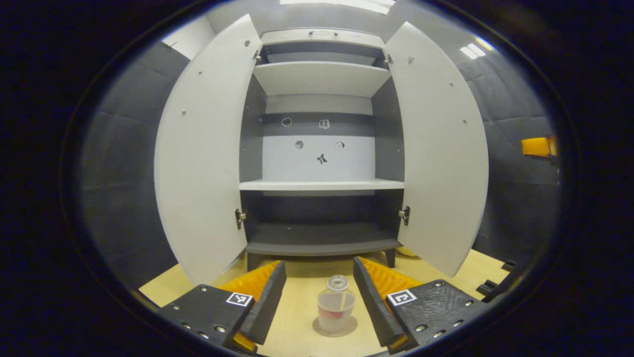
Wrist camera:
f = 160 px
Q1. Say the depth of the surface at (x=380, y=223). (in mm)
A1. 562 mm

Q2. Say the depth of the surface at (x=304, y=116). (in mm)
A2. 664 mm

Q3. Say the depth of the surface at (x=285, y=197). (in mm)
A3. 626 mm

Q4. Say the depth of the surface at (x=349, y=270). (in mm)
A4. 462 mm

Q5. Say the depth of the surface at (x=295, y=198). (in mm)
A5. 630 mm

Q6. Say the depth of the surface at (x=187, y=177). (in mm)
A6. 200 mm

